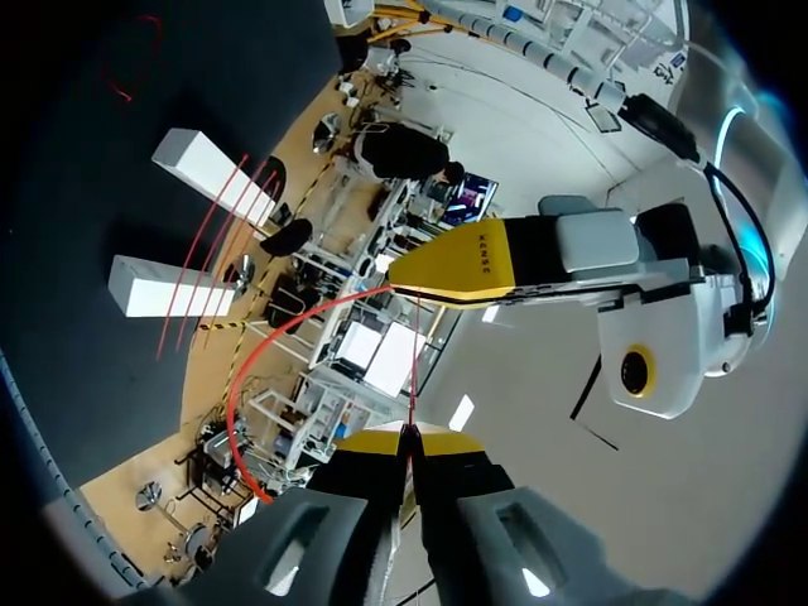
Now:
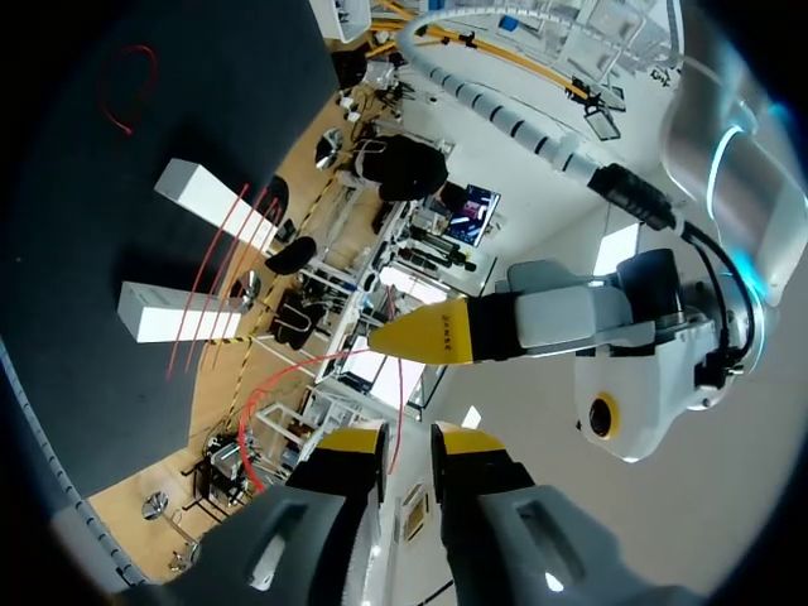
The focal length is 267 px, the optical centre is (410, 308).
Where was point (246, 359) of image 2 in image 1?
[239, 345]
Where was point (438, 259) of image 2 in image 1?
hidden
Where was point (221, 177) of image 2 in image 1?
[221, 146]
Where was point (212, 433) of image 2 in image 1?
[205, 421]
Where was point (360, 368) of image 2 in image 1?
[354, 354]
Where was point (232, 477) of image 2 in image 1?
[226, 466]
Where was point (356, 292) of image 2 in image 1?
[351, 277]
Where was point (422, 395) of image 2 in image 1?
[415, 384]
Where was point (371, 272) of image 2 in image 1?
[367, 257]
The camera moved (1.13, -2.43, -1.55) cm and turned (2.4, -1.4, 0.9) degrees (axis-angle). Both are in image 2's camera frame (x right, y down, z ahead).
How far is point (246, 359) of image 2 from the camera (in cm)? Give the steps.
In image 1: (239, 345)
Lens distortion: too large to triangulate
Depth ≈ 209.1 cm
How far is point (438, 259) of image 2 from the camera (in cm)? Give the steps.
In image 1: hidden, so can't triangulate
Depth ≈ 435.1 cm
